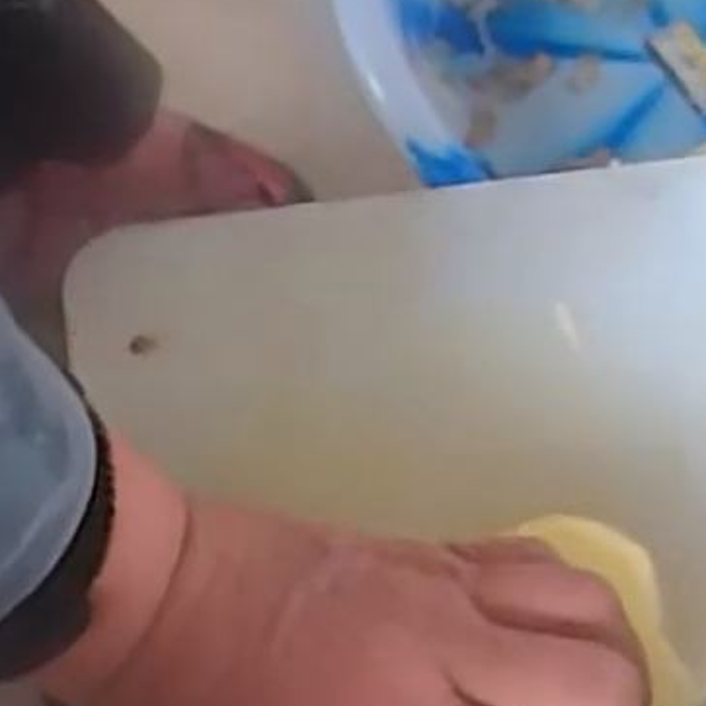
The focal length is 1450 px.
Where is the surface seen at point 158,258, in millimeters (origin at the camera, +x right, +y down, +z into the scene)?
(-55, -27, 406)

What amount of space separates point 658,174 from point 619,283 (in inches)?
1.49

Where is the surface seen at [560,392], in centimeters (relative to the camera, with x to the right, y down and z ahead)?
(5.7, 1.1, 40.3)

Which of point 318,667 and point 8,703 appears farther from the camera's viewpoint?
point 8,703

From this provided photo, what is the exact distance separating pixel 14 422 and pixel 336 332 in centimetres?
13.7

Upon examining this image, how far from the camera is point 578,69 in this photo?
2.393ft

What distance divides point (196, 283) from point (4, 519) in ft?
0.441

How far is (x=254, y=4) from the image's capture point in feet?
2.395

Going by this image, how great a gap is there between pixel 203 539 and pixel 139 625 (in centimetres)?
2.7

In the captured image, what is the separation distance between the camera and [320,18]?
2.410 ft

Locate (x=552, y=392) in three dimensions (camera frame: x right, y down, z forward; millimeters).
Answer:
(55, 11, 403)

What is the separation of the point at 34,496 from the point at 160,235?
0.134 meters

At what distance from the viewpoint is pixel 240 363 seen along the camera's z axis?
0.403m

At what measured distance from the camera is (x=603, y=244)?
1.353ft

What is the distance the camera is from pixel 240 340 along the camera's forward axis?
0.403 metres

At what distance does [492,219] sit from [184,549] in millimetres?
135

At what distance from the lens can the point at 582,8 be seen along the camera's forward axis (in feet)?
2.439

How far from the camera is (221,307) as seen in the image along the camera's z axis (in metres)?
0.404

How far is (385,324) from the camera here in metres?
0.405
